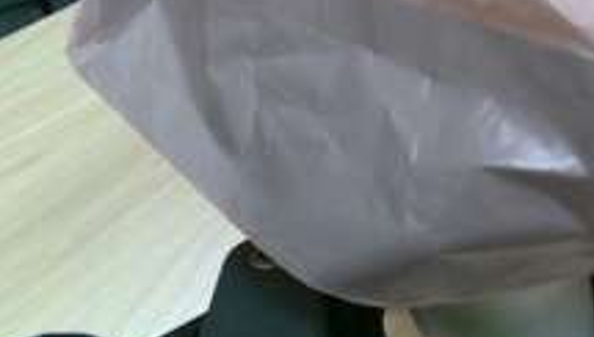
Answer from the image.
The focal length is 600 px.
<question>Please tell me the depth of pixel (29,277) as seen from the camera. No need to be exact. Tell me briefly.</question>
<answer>335 mm from the camera.</answer>
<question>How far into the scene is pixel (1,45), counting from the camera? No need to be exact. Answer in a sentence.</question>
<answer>I'd say 452 mm.</answer>
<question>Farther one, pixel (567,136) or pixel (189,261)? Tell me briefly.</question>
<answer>Pixel (189,261), I'd say.</answer>
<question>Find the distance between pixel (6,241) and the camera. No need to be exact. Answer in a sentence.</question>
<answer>That's 350 mm.</answer>
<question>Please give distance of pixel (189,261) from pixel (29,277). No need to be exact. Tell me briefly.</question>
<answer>Around 79 mm.</answer>
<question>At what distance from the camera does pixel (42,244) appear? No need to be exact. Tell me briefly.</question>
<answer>347 mm, roughly.</answer>
